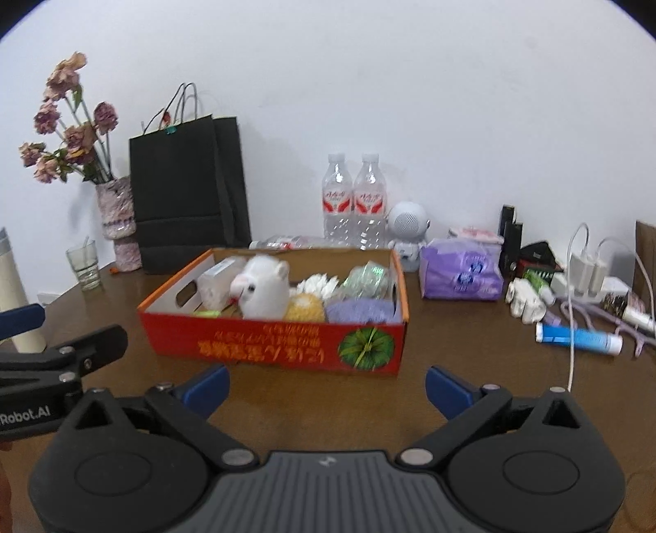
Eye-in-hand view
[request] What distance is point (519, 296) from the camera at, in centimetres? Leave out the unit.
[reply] 41.1
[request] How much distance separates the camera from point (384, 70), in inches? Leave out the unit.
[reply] 18.7
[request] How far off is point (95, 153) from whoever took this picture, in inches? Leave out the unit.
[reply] 19.1
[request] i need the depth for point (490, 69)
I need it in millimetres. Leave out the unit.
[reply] 427
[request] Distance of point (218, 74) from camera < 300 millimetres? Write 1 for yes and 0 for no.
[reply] 0
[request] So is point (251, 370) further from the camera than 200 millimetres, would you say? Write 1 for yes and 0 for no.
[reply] 1
